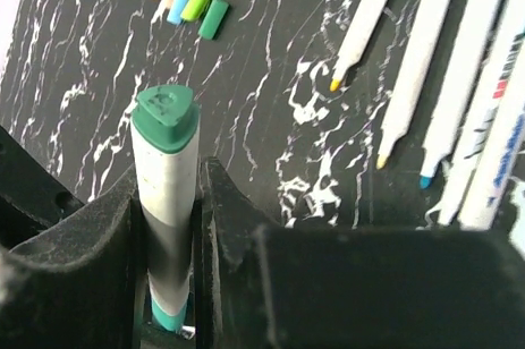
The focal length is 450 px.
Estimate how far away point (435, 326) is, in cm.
3.0
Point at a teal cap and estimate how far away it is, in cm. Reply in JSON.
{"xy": [167, 113], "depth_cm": 9.0}
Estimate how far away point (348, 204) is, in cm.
25.2
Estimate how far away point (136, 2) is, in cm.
44.2
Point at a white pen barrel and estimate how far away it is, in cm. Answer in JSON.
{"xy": [519, 103], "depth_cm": 19.0}
